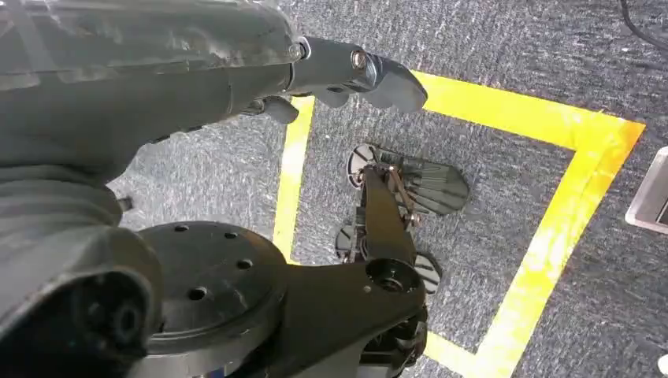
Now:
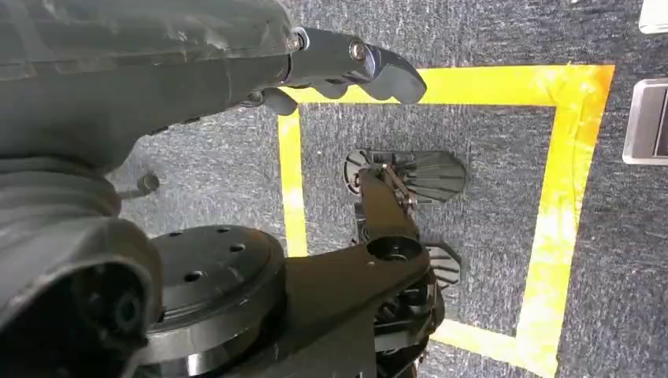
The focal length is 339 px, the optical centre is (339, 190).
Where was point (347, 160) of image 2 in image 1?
[354, 152]
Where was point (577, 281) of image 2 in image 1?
[547, 318]
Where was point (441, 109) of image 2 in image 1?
[461, 125]
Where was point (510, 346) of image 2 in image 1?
[469, 362]
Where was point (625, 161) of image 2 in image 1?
[627, 220]
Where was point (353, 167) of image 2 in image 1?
[359, 160]
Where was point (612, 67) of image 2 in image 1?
[642, 126]
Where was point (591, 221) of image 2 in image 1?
[576, 268]
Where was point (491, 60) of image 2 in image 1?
[524, 88]
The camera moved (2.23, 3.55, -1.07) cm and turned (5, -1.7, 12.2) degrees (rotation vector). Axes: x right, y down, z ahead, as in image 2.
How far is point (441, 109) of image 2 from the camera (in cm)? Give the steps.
Same point in image 1: (461, 125)
Lens distortion: small
With the camera's turn undone = (461, 125) rotated by (-5, 1.7, -12.2) degrees = (457, 129)
Disparity in y = 129 - 109 = 20 px
Pixels from centre = 129 - 190 = -61 px
Depth = (focal length * move down - pixels from centre * move ahead) / disparity = (339 * 3.55 - (-61) * (-1.07)) / 20 = (1203.45 - 65.27) / 20 = 1138.18 / 20 = 56.9 cm
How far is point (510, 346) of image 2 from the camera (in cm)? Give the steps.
Same point in image 1: (469, 362)
Lens distortion: small
With the camera's turn undone = (469, 362) rotated by (-5, 1.7, -12.2) degrees = (526, 368)
Disparity in y = 368 - 346 = 22 px
Pixels from centre = 368 - 190 = 178 px
Depth = (focal length * move down - pixels from centre * move ahead) / disparity = (339 * 3.55 - 178 * (-1.07)) / 22 = (1203.45 - (-190.46)) / 22 = 1393.91 / 22 = 63.4 cm
